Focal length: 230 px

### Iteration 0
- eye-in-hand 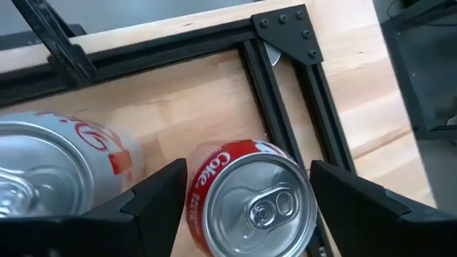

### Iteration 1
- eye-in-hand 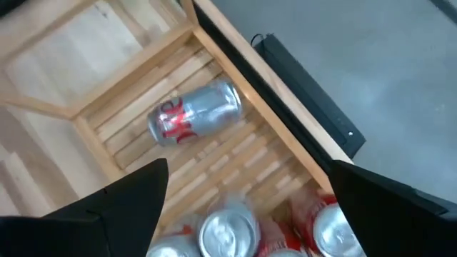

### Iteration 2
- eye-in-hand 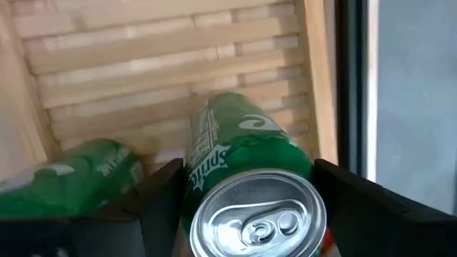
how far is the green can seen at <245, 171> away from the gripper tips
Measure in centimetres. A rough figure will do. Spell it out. three centimetres
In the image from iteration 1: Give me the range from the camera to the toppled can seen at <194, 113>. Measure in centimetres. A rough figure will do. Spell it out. thirty-one centimetres
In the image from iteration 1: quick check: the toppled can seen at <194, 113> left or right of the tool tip left
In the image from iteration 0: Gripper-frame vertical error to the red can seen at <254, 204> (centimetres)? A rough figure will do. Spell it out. down one centimetre
